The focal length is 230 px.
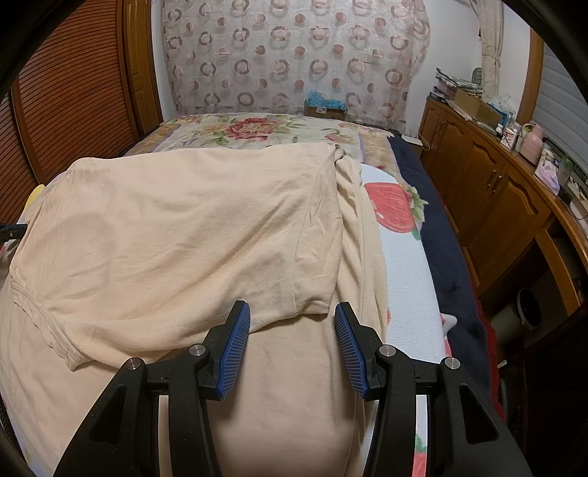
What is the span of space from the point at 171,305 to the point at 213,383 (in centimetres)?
7.3

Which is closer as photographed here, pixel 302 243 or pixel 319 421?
pixel 319 421

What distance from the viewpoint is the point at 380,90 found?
143.7 cm

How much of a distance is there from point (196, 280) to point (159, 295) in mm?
26

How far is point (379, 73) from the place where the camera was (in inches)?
52.47

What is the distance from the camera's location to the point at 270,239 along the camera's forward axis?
14.7cm

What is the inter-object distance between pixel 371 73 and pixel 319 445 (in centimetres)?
204.3

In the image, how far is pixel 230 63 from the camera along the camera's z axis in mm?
1390

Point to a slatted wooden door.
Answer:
(74, 103)

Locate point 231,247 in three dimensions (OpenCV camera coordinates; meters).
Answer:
(-0.039, -0.004, 0.141)

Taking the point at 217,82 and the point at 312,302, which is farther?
the point at 217,82

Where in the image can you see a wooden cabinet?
(496, 198)

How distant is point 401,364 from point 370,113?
79.94 inches

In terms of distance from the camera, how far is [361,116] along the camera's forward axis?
163.8 cm

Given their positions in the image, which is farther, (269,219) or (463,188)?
(463,188)

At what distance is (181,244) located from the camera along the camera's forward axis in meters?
0.144

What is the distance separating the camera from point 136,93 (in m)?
0.821

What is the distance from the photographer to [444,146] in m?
1.299

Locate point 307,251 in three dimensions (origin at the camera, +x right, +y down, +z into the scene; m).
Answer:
(0.007, -0.001, 0.142)
